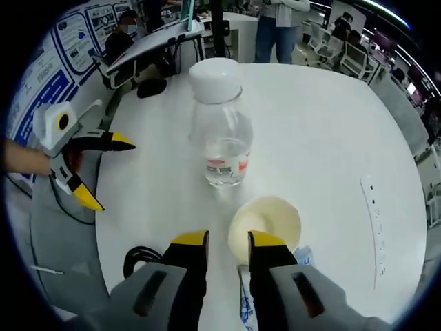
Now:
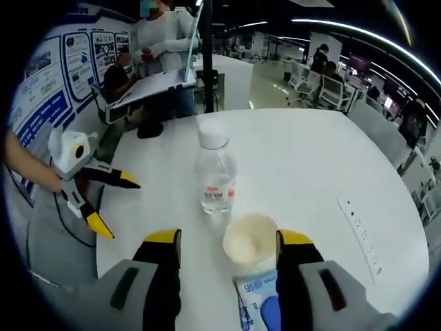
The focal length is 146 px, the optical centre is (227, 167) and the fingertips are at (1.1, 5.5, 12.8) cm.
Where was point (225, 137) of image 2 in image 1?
[236, 85]
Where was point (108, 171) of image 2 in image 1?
[98, 136]
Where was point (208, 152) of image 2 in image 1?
[211, 108]
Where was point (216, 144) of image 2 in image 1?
[222, 95]
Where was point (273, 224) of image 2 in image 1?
[290, 207]
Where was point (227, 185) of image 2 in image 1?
[238, 158]
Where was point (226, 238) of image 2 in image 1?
[233, 223]
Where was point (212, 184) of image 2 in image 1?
[219, 151]
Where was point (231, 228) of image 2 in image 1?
[241, 212]
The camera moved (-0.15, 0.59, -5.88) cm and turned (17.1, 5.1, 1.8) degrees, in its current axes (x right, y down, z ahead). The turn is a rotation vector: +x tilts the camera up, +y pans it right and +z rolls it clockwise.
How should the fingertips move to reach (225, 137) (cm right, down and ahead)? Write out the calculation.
Match in image 1: (236, 85)
Lens distortion: too large to triangulate
Depth ~ 14.6 cm
Right of the camera = (x - centre x) * depth / focal length = (225 - 227) * 14.6 / 146 = -0.2 cm
Down from the camera = (y - centre y) * depth / focal length = (137 - 167) * 14.6 / 146 = -3.0 cm
From the fingertips = (right, down, depth) - fingertips = (-0.2, -3.0, 14.6) - (1.1, 5.5, 12.8) = (-1.3, -8.5, 1.8) cm
If I closed now, would that point be between the fingertips? no
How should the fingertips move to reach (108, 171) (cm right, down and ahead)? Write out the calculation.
Match in image 1: (98, 136)
Lens distortion: too large to triangulate
Depth ~ 21.4 cm
Right of the camera ~ -23.3 cm
Down from the camera ~ 0.7 cm
From the fingertips = (right, down, depth) - fingertips = (-23.3, 0.7, 21.4) - (1.1, 5.5, 12.8) = (-24.4, -4.8, 8.6) cm
If I closed now, would that point be between the fingertips? no
